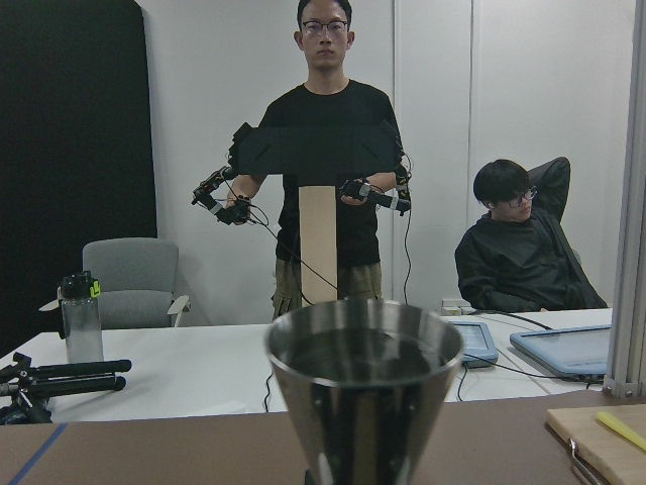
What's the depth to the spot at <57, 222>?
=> Depth: 225.4 cm.
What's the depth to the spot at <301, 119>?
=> Depth: 160.3 cm.
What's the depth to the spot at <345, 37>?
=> Depth: 154.8 cm.
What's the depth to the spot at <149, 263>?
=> Depth: 220.9 cm.
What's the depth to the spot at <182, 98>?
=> Depth: 238.0 cm.
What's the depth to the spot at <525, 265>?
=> Depth: 181.0 cm.
